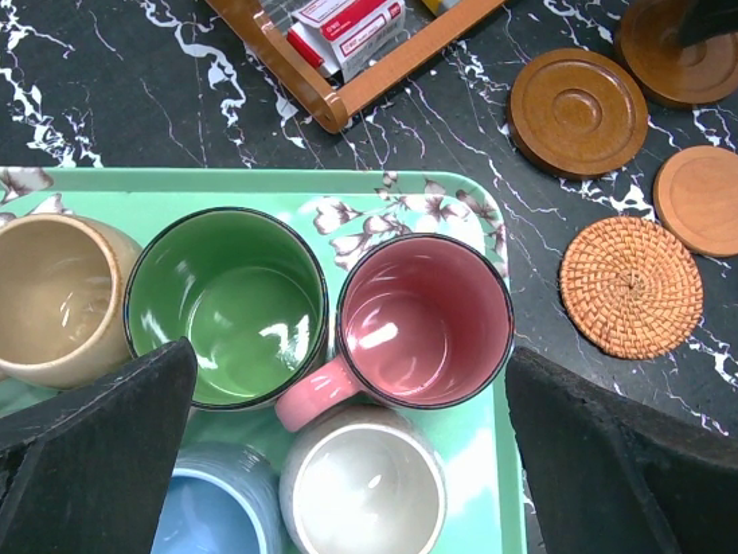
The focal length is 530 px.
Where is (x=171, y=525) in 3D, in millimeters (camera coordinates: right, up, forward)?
(-124, -156, 321)

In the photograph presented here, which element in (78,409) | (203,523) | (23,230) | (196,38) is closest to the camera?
(78,409)

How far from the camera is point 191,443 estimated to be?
1.112ft

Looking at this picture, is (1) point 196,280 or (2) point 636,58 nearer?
(1) point 196,280

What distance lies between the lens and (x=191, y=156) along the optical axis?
395 millimetres

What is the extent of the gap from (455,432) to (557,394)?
259mm

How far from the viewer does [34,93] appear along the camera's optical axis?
397 millimetres

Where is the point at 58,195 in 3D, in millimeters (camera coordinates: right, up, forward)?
(-226, 59, 376)

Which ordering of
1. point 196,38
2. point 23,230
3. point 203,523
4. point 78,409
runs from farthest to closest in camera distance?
point 196,38 > point 203,523 > point 23,230 > point 78,409

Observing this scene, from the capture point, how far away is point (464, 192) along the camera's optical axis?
0.393 m

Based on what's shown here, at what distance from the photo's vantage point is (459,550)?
1.117ft

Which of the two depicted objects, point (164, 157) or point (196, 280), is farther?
point (164, 157)

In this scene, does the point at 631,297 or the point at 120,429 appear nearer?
the point at 120,429

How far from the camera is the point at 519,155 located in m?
0.415

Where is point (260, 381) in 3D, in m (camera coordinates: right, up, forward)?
(-0.072, -0.069, 0.345)

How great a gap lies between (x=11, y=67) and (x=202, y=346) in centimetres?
27.3

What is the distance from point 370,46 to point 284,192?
0.430 ft

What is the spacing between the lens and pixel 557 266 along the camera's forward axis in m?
0.396

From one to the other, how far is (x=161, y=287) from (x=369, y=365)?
0.470ft

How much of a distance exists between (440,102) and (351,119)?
0.235 ft

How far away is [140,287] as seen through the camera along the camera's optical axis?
26.2 centimetres

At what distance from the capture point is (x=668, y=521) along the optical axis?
0.073 m

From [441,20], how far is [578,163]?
15.1 cm
